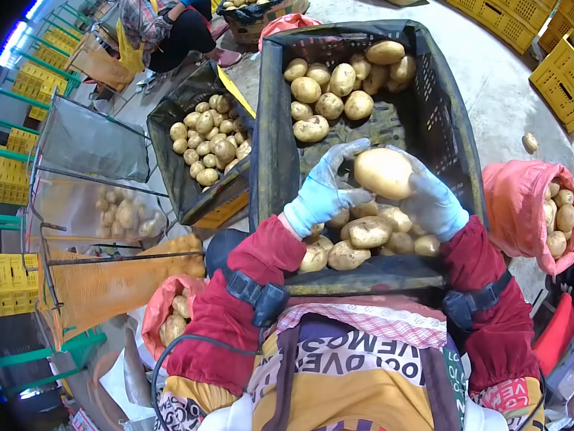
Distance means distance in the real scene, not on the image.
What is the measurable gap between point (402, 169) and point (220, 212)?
28.30 inches

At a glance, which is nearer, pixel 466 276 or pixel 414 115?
pixel 466 276

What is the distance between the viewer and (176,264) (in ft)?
2.901

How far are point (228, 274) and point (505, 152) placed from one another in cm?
107.5

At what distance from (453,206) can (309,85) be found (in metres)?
0.442

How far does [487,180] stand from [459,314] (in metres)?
0.485

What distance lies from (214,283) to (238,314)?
6.1 centimetres

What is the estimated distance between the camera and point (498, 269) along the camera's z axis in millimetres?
222

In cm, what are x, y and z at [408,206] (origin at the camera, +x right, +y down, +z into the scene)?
(18.8, -1.6, 32.6)

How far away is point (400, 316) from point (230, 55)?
132.8cm

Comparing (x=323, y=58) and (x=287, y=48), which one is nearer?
(x=287, y=48)

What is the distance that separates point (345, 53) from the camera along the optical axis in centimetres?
49.2

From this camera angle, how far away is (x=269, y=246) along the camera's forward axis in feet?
1.055

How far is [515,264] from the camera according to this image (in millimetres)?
550

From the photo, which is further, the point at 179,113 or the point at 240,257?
the point at 179,113

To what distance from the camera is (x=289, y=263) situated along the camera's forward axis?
332 millimetres

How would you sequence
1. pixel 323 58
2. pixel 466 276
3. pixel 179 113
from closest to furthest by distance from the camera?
pixel 466 276 < pixel 323 58 < pixel 179 113

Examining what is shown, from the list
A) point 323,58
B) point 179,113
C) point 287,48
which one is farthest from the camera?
point 179,113

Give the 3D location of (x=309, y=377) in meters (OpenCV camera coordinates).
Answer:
(0.020, 0.174, 0.205)

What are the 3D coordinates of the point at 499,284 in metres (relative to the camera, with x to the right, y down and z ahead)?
(0.305, 0.099, 0.218)

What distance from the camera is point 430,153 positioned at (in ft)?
1.524

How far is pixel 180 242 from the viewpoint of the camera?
2.905ft

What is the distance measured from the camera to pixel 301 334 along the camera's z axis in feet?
0.836
